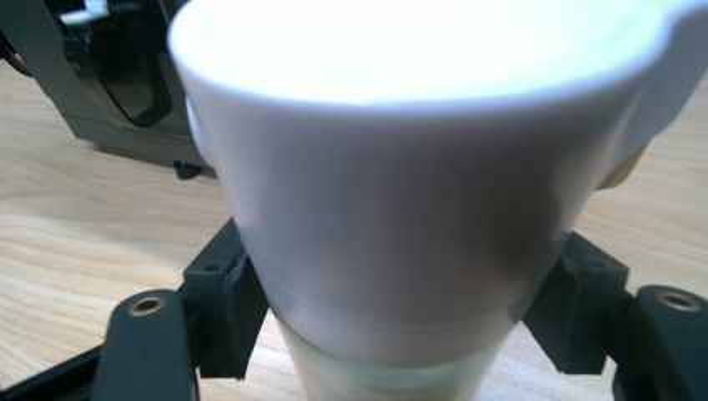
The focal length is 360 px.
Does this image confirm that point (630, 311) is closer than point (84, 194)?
Yes

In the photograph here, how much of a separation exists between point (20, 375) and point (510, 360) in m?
0.19

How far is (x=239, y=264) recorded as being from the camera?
74 millimetres

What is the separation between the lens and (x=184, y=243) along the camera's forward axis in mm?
191

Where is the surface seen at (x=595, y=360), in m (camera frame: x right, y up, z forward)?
(0.049, -0.032, 0.072)

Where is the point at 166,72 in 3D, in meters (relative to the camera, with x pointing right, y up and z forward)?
(-0.100, 0.069, 0.194)

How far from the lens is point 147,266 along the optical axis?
0.591 ft

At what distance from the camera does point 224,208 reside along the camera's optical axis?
0.683 feet

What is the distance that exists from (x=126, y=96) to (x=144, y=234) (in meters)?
0.07

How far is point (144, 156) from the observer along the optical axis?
0.25 m

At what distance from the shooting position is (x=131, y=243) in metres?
0.19

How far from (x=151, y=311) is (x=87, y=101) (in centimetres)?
22.3

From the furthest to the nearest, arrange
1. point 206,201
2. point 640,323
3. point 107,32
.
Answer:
point 206,201 > point 107,32 > point 640,323

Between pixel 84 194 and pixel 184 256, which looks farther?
pixel 84 194

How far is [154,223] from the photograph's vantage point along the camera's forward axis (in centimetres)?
20.4

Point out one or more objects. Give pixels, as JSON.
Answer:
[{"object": "white lid", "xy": [418, 167]}]

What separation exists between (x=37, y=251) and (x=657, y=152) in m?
0.36

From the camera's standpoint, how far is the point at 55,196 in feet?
0.74
